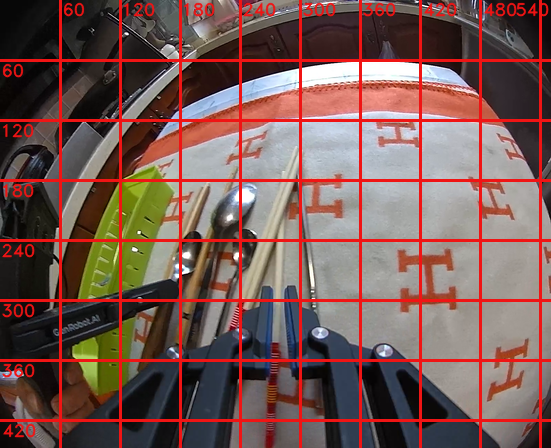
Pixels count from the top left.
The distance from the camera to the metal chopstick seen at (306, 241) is 6.3 inches.
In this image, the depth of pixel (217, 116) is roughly 12.2 inches.
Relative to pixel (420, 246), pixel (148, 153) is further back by 9.6 inches.
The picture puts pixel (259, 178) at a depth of 8.2 inches.
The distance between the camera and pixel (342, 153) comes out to 7.3 inches.
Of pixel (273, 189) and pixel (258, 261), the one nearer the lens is pixel (258, 261).
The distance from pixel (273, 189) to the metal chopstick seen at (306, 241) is 2.6 inches.
